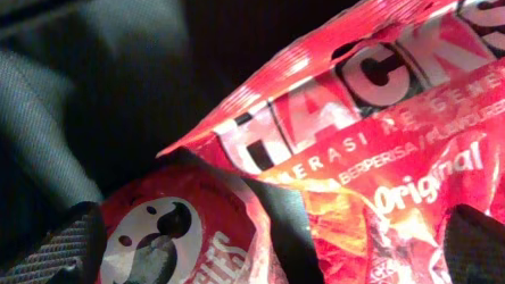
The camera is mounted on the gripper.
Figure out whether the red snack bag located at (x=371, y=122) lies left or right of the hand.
right
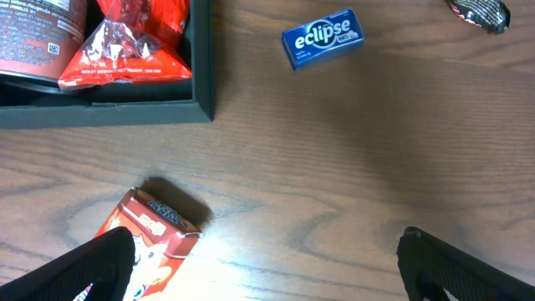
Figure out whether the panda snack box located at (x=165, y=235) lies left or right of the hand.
left
